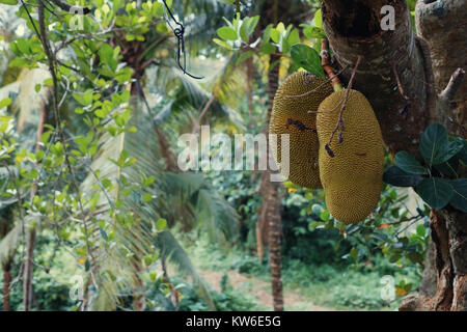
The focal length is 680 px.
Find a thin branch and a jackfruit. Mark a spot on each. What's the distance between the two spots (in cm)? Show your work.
Thin branch: pixel (341, 110), depth ~ 208.7 cm
Jackfruit: pixel (350, 157), depth ~ 213.3 cm
Gap in the image plane ~ 14.7 cm
Depth gap = 213.3 - 208.7 = 4.6 cm
Straight-line distance = sqrt(gap in the image plane**2 + depth gap**2) = sqrt(14.7**2 + 4.6**2) = 15.4 cm
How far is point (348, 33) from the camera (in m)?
2.070
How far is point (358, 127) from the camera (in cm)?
212.9
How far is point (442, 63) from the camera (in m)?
2.281
